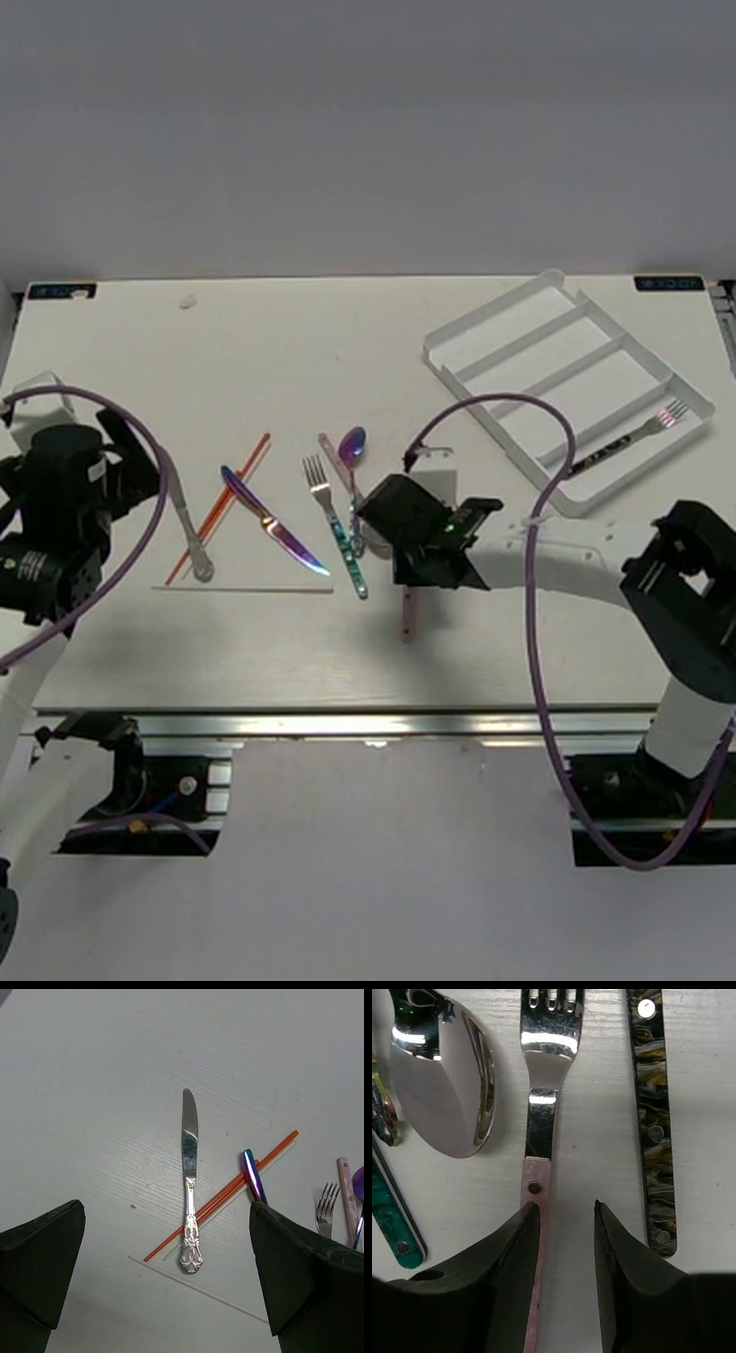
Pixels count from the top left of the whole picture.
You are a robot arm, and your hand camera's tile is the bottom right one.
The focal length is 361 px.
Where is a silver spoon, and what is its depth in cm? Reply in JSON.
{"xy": [439, 1066], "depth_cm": 12.5}
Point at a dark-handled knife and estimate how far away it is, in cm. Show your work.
Pixel: (651, 1121)
Edge pixels: (638, 1115), (669, 1113)
Size in pixels = √((669 − 638)² + (1115 − 1113)²) = 31 px
Real size ≈ 1.2 cm
Distance = focal length × real size ÷ size in pixels = 361 × 1.2 ÷ 31 = 14.0 cm
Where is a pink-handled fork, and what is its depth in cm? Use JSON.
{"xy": [537, 1130], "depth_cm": 14.8}
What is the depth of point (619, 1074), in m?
0.145
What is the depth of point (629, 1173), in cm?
15.6
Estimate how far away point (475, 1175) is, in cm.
15.8
